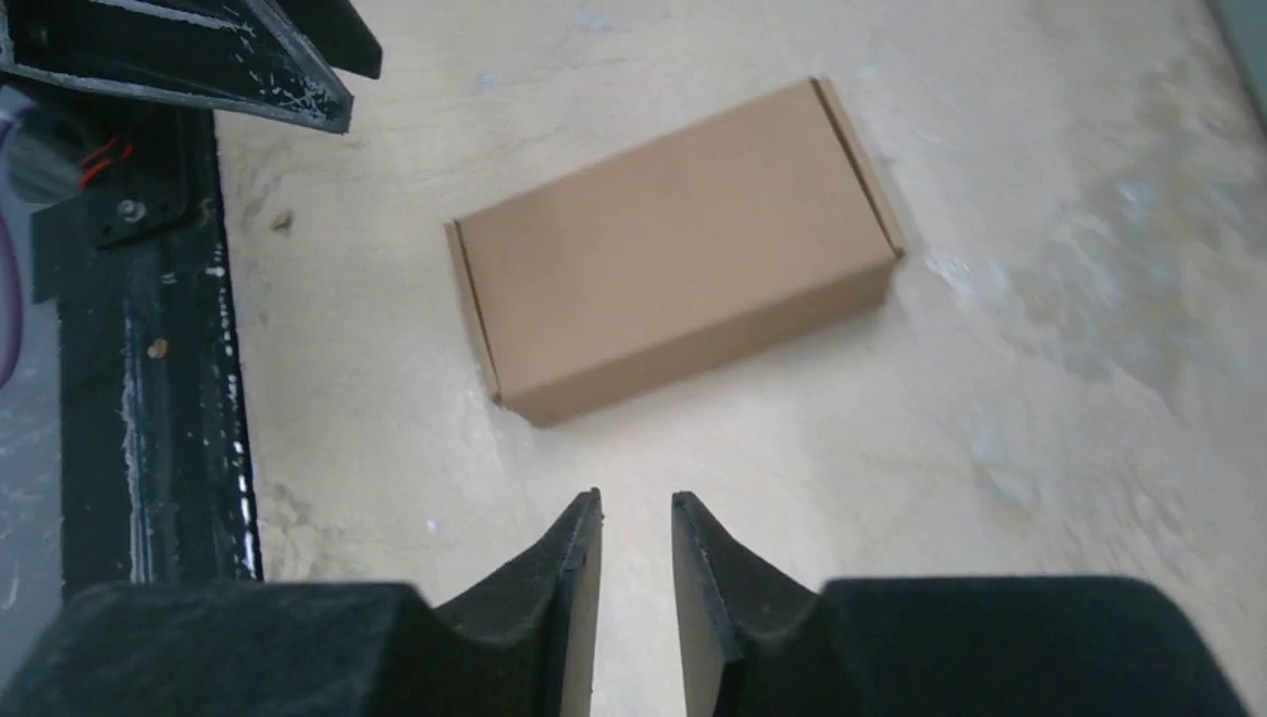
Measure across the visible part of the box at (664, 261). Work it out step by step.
Real span ~ 18.1 cm
Endpoints: (472, 338), (876, 178)
Span in pixels = sqrt((876 - 472)**2 + (338 - 178)**2) = 435 px
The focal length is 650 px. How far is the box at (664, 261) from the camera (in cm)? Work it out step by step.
Distance = focal length * real span / span in pixels = 650 * 18.1 / 435 = 27.0 cm
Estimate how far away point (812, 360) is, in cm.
30.4
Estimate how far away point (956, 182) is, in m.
0.310
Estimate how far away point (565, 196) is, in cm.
29.0
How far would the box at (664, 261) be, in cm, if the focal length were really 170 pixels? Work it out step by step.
Distance = focal length * real span / span in pixels = 170 * 18.1 / 435 = 7.1 cm
